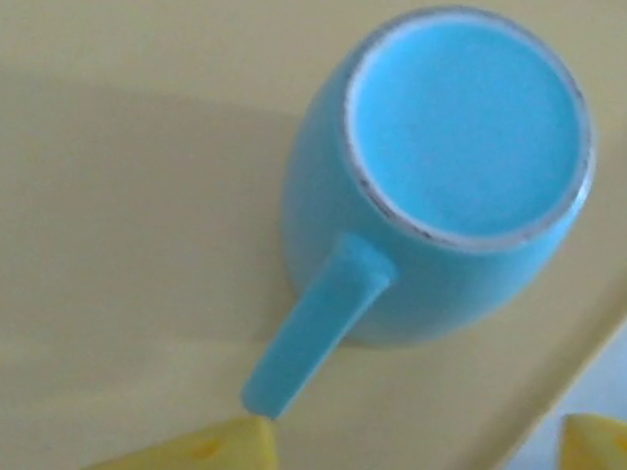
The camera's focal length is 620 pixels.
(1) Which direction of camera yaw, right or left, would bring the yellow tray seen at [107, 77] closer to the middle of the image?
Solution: Left.
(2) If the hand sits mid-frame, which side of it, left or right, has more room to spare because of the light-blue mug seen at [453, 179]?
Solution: Left.
